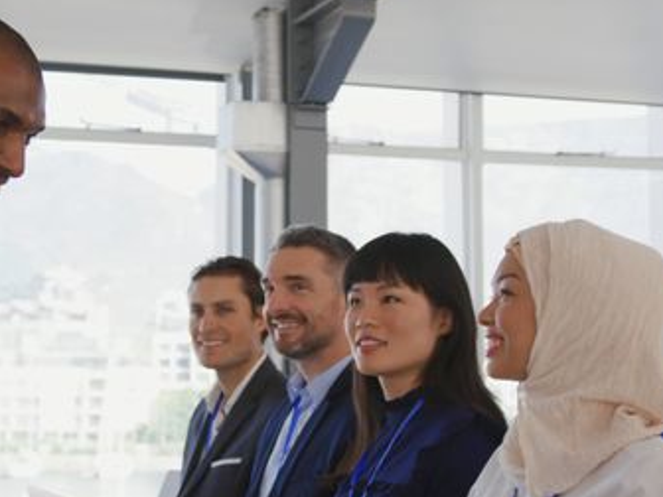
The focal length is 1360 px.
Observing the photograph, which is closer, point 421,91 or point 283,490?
point 283,490

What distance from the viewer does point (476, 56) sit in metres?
8.28

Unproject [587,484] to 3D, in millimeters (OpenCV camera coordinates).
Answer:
(417, 385, 2239)

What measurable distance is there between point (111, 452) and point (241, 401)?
4.11 m

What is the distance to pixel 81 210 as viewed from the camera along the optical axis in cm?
822

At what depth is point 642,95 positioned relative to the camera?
9.41 metres

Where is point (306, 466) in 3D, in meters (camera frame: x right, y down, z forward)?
(-0.06, 0.55, 3.43)

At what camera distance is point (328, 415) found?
3.54m

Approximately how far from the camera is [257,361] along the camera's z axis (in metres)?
4.49

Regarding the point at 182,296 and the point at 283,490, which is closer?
the point at 283,490

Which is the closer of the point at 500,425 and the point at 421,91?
the point at 500,425

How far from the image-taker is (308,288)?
401cm

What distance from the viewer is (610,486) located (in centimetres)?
217

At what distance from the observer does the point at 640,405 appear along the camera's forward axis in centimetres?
227

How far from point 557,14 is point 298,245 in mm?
4012

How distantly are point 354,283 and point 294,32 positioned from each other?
164 inches

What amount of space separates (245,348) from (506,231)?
4919 mm

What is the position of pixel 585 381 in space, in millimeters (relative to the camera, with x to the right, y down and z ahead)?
(425, 224, 2301)

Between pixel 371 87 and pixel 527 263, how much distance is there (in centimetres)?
666

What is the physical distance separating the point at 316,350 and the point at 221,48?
4.39 metres

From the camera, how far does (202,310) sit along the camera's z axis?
15.3 ft
